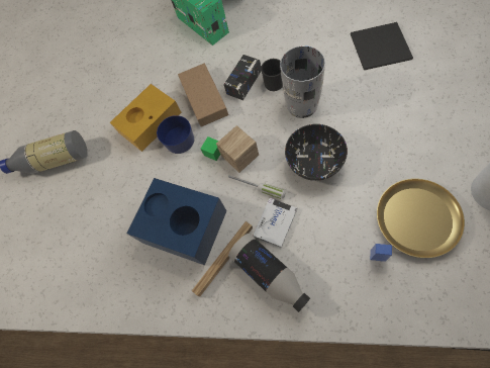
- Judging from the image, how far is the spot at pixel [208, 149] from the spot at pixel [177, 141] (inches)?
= 3.5
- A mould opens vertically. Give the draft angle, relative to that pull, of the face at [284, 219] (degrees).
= 89
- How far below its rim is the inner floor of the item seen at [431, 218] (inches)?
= 0.5
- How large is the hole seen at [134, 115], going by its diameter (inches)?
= 1.5
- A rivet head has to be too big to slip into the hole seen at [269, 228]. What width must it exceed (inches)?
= 1.1
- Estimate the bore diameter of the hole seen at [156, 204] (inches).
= 1.8
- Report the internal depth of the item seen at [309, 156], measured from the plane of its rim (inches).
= 1.6
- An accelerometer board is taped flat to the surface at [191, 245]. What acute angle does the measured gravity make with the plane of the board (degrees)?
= 89
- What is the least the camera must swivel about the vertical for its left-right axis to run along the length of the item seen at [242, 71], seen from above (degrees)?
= 61
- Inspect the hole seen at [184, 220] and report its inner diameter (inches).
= 2.1
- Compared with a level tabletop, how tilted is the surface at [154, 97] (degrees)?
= 0
